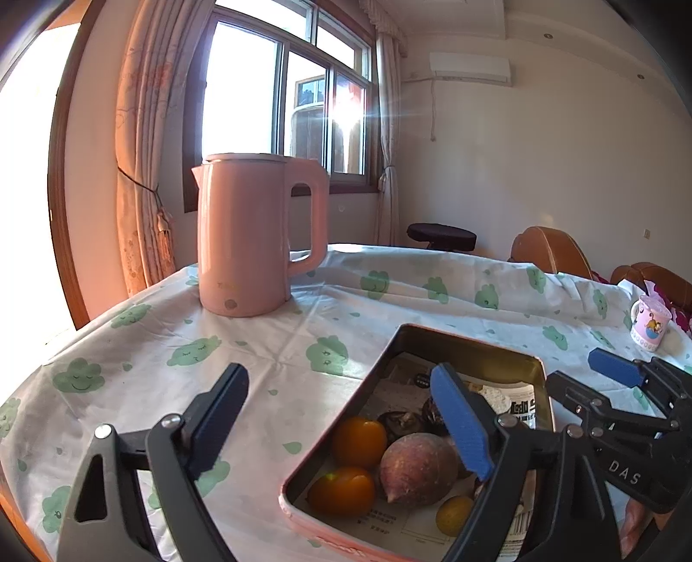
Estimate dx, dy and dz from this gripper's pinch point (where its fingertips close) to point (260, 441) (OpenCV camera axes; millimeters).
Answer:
(-58, 73, 38)

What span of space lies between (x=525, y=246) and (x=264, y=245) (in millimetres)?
1851

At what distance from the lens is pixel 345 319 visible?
0.338 m

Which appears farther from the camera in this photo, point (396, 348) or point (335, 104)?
point (335, 104)

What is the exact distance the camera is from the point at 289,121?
1.317 meters

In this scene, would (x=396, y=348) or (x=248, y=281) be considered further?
(x=248, y=281)

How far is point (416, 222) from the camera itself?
245.3cm

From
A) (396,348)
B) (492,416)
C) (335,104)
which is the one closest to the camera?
(492,416)

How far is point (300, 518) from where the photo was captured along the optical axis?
8.8 centimetres

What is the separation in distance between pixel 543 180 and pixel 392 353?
2564 mm

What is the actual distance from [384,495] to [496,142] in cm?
268.0

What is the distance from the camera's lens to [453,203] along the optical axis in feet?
7.316

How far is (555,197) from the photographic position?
1677 mm

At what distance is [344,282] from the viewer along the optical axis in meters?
0.410

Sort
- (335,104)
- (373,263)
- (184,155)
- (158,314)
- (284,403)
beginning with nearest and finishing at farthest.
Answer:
1. (284,403)
2. (158,314)
3. (373,263)
4. (184,155)
5. (335,104)

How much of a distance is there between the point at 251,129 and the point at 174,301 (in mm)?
1200

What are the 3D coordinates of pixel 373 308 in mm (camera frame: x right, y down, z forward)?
(47, 18, 360)

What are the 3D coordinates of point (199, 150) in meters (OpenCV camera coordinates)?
(-0.558, -0.586, 0.838)

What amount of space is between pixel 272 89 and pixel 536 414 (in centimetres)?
166.9

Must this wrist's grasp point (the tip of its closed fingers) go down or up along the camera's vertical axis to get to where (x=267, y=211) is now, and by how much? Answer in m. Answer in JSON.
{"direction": "up", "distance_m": 0.141}

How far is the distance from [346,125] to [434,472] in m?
2.218

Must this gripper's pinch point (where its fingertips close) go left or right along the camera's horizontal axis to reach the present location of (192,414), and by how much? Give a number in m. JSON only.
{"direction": "left", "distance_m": 0.048}

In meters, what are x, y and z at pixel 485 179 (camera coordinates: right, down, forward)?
(1.359, -1.072, 1.992)

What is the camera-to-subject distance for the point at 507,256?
2.113 metres

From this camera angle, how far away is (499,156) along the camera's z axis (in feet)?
6.044

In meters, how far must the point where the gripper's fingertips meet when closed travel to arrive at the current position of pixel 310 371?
0.125

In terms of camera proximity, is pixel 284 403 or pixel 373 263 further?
pixel 373 263
